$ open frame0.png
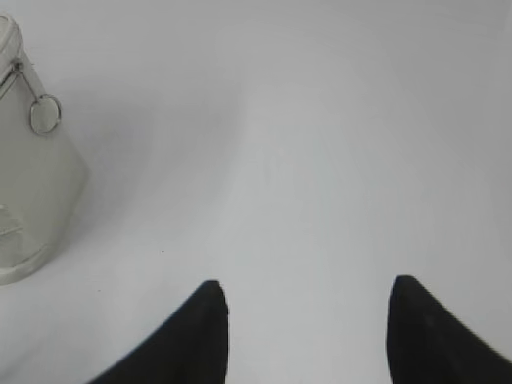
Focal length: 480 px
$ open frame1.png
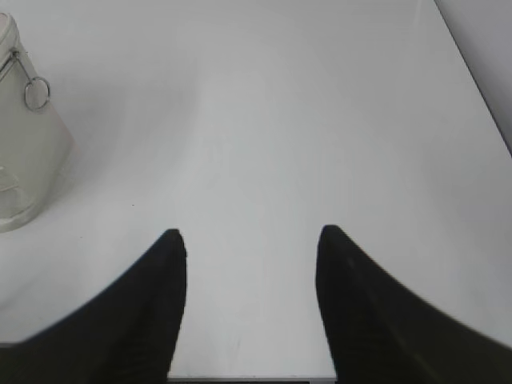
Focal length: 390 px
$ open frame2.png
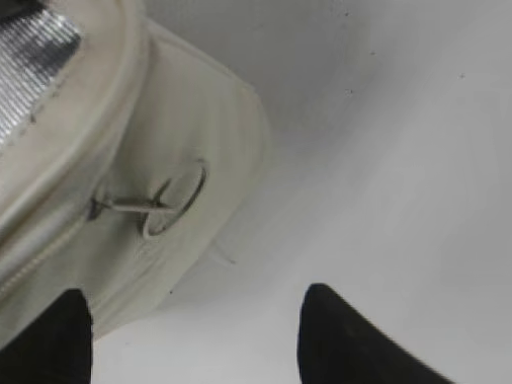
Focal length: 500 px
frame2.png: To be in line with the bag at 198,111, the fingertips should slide 0.2 centimetres to the right.
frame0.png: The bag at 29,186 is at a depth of 35.6 centimetres.
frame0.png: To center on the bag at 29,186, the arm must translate left.
